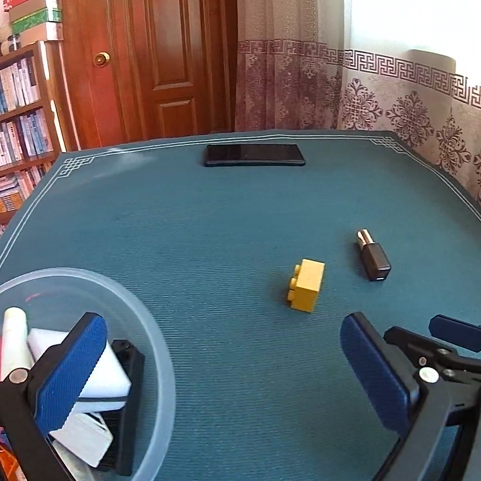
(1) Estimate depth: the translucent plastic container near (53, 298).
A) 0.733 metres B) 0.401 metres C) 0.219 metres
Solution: C) 0.219 metres
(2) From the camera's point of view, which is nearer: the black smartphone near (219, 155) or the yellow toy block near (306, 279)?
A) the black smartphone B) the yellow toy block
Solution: B) the yellow toy block
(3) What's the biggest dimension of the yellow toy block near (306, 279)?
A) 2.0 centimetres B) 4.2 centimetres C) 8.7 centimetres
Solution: B) 4.2 centimetres
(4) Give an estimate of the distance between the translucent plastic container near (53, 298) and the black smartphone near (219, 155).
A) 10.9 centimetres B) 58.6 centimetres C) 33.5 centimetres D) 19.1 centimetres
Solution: C) 33.5 centimetres
